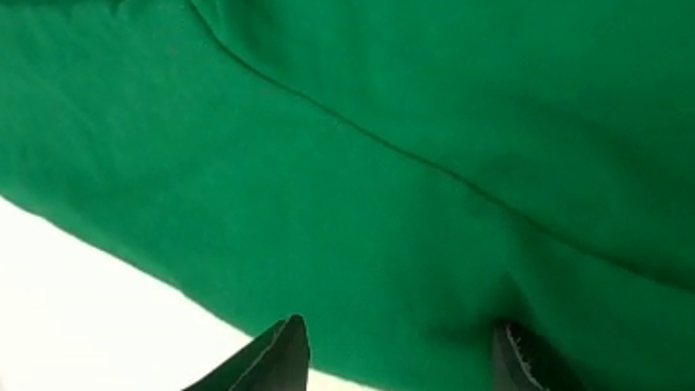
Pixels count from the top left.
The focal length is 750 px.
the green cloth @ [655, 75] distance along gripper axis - 0.021 m
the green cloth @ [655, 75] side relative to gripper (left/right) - right
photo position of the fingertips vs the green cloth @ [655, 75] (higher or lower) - lower
